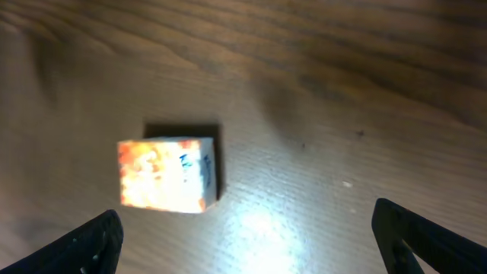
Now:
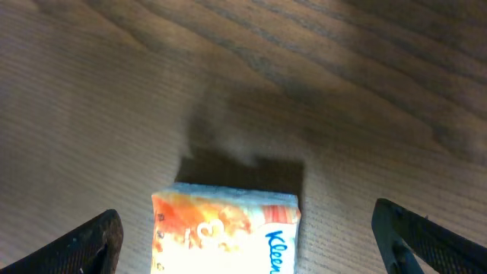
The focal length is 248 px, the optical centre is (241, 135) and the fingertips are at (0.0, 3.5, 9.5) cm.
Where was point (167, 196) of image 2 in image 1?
[125, 142]
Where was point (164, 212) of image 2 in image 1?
[123, 151]
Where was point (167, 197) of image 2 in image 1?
[125, 142]
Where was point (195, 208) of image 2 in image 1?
[140, 145]
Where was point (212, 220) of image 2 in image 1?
[150, 152]
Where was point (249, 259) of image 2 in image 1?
[171, 173]
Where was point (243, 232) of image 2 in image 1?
[166, 157]
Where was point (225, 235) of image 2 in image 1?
[157, 160]
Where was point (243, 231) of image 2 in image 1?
[166, 156]
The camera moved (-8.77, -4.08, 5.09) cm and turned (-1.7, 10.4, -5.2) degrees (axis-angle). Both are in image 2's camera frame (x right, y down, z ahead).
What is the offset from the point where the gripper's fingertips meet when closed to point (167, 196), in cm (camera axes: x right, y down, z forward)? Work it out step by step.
Same point in image 1: (125, 142)
Lens distortion: small
Without the rotation = (125, 142) rotated by (1.7, -10.4, 5.2) degrees = (65, 121)
Shift in x = 65 - 167 = -102 px
Pixels from centre = 65 - 241 = -176 px
Depth = (focal length * move right - pixels from centre * move ahead) / shift = (248 * (-8.77) - (-176) * 5.09) / (-102) = (-2174.96 - (-895.84)) / (-102) = -1279.12 / (-102) = 12.5 cm
Right of the camera = (x - centre x) * depth / focal length = (167 - 241) * 12.5 / 248 = -3.7 cm
Down from the camera = (y - centre y) * depth / focal length = (196 - 135) * 12.5 / 248 = 3.1 cm
From the fingertips = (right, down, depth) - fingertips = (-3.7, 3.1, 12.5) - (0.0, 3.5, 9.5) = (-3.7, -0.4, 3.0) cm
Between the fingers? no
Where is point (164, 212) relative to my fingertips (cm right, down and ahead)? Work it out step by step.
Same point in image 1: (123, 151)
Lens distortion: small
Without the rotation = (123, 151) rotated by (1.7, -10.4, 5.2) degrees = (61, 131)
Shift in x = 61 - 164 = -103 px
Pixels from centre = 61 - 241 = -180 px
Depth = (focal length * move right - pixels from centre * move ahead) / shift = (248 * (-8.77) - (-180) * 5.09) / (-103) = (-2174.96 - (-916.2)) / (-103) = -1258.76 / (-103) = 12.2 cm
Right of the camera = (x - centre x) * depth / focal length = (164 - 241) * 12.2 / 248 = -3.8 cm
Down from the camera = (y - centre y) * depth / focal length = (212 - 135) * 12.2 / 248 = 3.8 cm
From the fingertips = (right, down, depth) - fingertips = (-3.8, 3.8, 12.2) - (0.0, 3.5, 9.5) = (-3.8, 0.3, 2.7) cm
Between the fingers? no
